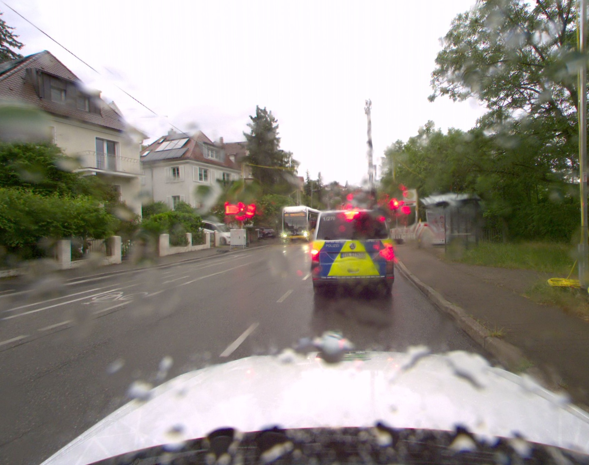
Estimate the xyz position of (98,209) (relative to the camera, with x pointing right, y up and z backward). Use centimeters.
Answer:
(-783, 94, -1476)

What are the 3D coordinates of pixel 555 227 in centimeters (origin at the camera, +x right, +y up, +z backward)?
(1170, 22, -1336)

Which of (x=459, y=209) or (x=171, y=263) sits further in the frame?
(x=459, y=209)

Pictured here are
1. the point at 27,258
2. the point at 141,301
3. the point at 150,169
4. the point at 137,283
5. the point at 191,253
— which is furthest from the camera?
the point at 150,169

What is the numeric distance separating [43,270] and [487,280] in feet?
45.1

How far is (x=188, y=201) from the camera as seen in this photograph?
3616 cm

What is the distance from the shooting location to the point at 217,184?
39753mm

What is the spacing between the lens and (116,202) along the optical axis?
72.5ft

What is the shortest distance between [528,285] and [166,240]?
17.2 metres

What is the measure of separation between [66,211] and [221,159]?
2907 cm

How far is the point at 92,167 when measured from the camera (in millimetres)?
23166

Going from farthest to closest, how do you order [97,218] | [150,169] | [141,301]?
[150,169] → [97,218] → [141,301]

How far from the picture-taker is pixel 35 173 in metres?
15.5

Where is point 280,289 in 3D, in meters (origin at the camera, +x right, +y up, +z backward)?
(-0.29, -1.41, -8.46)

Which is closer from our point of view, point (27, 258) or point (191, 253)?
point (27, 258)

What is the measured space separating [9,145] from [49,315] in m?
12.5

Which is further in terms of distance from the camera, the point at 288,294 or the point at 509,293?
the point at 288,294

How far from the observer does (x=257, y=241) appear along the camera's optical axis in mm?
32946

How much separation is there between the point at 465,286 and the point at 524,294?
129cm

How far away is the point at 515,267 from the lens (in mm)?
9377

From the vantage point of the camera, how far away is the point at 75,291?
29.1 feet

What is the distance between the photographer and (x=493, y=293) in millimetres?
6094

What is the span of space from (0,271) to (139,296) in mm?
5886
